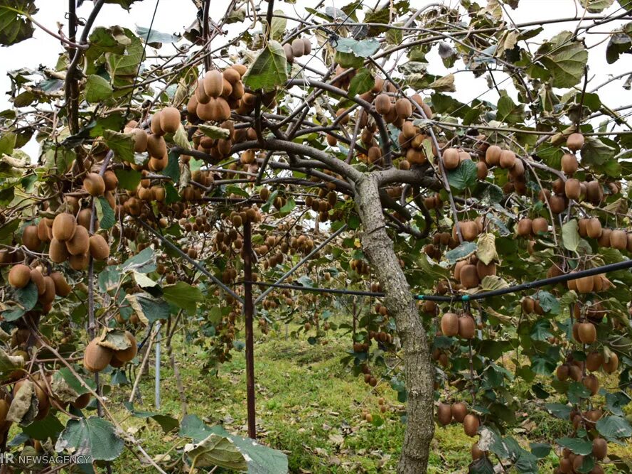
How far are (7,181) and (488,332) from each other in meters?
2.08

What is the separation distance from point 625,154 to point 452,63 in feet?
2.76

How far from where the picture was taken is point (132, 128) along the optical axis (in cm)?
113

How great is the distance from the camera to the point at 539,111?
1.80 m

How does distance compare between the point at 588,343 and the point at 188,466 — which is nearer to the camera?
the point at 188,466

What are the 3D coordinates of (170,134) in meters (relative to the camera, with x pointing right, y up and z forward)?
(-0.35, 0.25, 1.13)

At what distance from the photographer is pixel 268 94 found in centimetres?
135

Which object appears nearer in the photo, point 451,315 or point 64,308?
point 451,315

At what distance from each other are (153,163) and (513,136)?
1189 millimetres

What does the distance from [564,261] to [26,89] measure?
157 cm

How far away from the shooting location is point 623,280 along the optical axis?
1.57 metres

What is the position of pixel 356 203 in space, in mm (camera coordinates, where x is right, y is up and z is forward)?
(151, 124, 1720)

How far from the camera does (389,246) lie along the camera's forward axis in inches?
60.5

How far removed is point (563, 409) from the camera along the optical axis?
5.49ft

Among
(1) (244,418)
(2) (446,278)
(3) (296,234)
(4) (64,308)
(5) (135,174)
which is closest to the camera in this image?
(5) (135,174)

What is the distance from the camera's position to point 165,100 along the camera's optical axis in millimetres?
1543

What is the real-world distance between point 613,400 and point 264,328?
4748 mm

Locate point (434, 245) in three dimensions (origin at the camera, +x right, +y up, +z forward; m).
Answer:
(0.57, -0.04, 2.24)

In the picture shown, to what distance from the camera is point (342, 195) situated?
10.0ft

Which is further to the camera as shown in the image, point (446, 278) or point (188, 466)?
point (446, 278)

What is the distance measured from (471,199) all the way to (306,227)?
252 cm

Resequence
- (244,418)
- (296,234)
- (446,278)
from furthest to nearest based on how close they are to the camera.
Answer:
(244,418)
(296,234)
(446,278)

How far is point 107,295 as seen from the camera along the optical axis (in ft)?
3.71
